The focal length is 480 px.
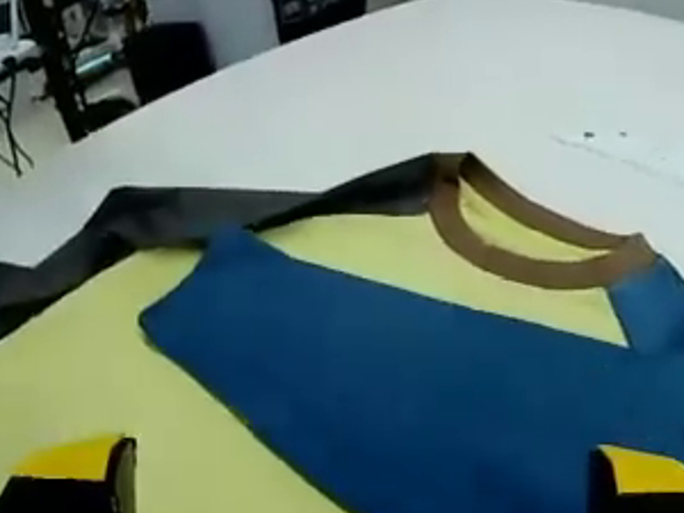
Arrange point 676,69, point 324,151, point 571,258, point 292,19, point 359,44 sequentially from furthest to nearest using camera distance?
point 292,19, point 359,44, point 676,69, point 324,151, point 571,258

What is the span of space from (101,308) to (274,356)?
0.121 meters

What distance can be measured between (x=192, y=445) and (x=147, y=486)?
2.8 centimetres

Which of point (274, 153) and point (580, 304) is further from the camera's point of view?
point (274, 153)

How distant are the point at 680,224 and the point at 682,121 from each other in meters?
0.176

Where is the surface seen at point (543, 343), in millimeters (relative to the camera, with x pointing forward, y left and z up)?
(202, -91, -40)

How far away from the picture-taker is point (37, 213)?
38.0 cm

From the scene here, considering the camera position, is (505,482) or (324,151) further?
(324,151)

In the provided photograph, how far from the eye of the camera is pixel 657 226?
0.253 meters

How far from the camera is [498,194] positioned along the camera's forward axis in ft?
0.939

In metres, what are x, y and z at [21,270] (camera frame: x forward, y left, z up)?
(0.303, 0.240, -0.014)

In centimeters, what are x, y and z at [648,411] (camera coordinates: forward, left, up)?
(16.1, -12.5, -6.6)

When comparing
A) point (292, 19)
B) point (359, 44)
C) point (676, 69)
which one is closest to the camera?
point (676, 69)

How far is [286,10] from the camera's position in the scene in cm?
190.2

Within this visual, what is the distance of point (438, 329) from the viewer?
8.55 inches

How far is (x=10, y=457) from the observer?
0.603 ft

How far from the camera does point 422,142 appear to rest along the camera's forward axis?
0.370 m

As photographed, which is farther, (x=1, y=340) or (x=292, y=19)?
(x=292, y=19)

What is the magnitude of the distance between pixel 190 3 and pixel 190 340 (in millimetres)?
2437

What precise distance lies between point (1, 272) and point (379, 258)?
0.948 ft

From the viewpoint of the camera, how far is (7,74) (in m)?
0.449

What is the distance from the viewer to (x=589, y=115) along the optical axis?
0.377 meters

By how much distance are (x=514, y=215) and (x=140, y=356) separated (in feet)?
0.740
